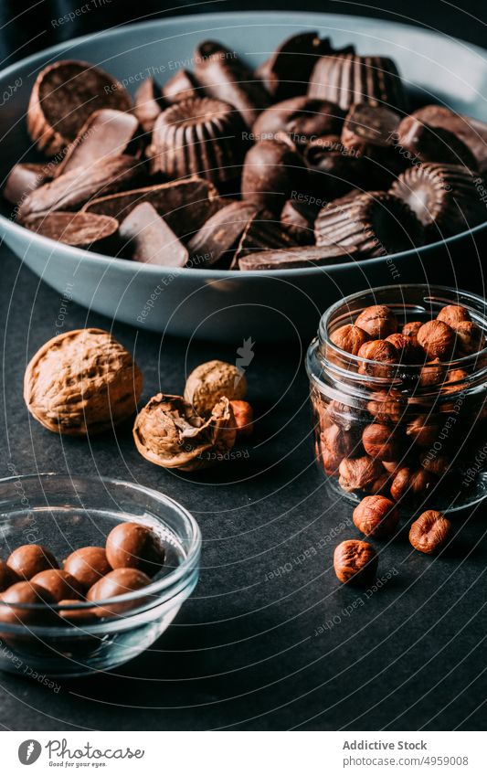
From the viewpoint of this shot, is pixel (163, 240) under 0.3 m away? (Y/N) Answer: N
Please identify which of the chocolate bar piece at (152, 239) and the scattered hazelnut on table at (429, 532) is nearest the camera. Answer: the scattered hazelnut on table
Any idea how far the dark chocolate piece at (167, 204) is from the chocolate bar piece at (152, 239)? No need to be exact. Answer: 0.02 m
distance from camera to pixel (15, 172)? No need to be exact. Answer: 0.58 m
What is the distance between the camera and the whole walnut at (82, 383)? No need to be exact. Answer: 0.48 m
